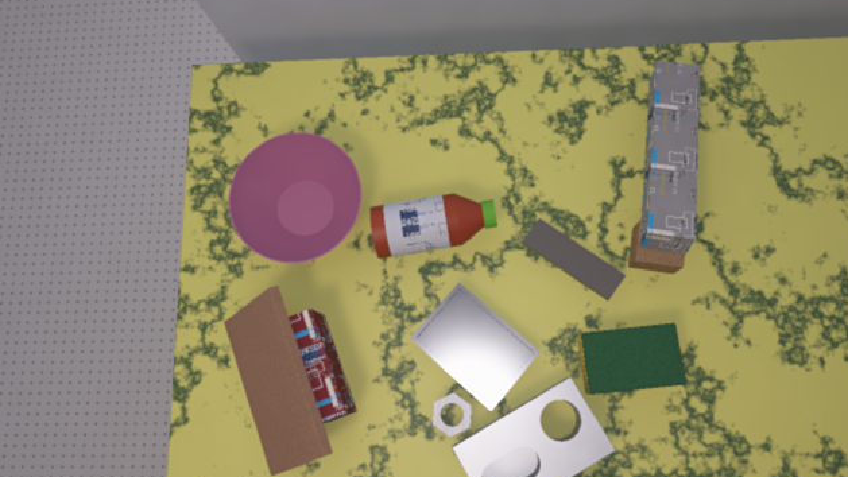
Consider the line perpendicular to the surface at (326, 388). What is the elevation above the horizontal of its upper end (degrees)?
90°.
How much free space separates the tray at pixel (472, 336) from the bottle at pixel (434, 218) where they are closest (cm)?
3.8 centimetres.
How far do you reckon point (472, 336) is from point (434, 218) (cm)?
13.4 centimetres.
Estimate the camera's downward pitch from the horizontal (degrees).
77°.
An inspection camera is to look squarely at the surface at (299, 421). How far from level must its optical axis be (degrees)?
45°.
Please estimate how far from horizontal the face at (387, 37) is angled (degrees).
90°.
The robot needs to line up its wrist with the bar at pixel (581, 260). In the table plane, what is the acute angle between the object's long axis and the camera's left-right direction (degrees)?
36°.
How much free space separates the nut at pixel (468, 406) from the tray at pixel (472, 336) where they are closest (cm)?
0.9 centimetres.
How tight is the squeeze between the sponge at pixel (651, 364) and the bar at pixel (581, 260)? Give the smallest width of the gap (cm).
3.3 centimetres.
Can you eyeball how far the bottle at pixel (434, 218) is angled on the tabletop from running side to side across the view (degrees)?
8°.
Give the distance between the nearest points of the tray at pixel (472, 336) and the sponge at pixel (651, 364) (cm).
4.1 centimetres.
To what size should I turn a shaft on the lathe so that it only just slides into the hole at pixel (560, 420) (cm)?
4.1 centimetres.
